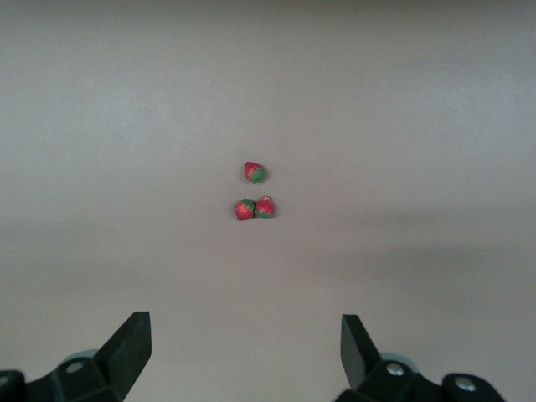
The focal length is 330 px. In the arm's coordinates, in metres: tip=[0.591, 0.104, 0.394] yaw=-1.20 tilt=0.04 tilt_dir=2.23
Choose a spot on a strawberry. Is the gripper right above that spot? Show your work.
Strawberry: pixel (265, 208)
Where the gripper would land: (270, 209)
Error right in the picture ≈ -0.008 m
Error up in the picture ≈ 0.001 m
Picture right, in the arm's axes = (cos(yaw), sin(yaw)) = (cos(-1.20), sin(-1.20)) = (0.362, -0.932)
Picture up, in the arm's axes = (-sin(yaw), cos(yaw)) = (0.932, 0.362)
Move = error right × picture right + error up × picture up = -0.008 × (0.362, -0.932) + 0.001 × (0.932, 0.362) = (-0.002, 0.008) m
Target = tip + move = (0.591, 0.104) + (-0.002, 0.008) = (0.589, 0.112) m
Distance to move = √((-0.002)² + 0.008²) = 0.008 m
Lined up (within 0.02 m)? 0.008 < 0.02, so yes
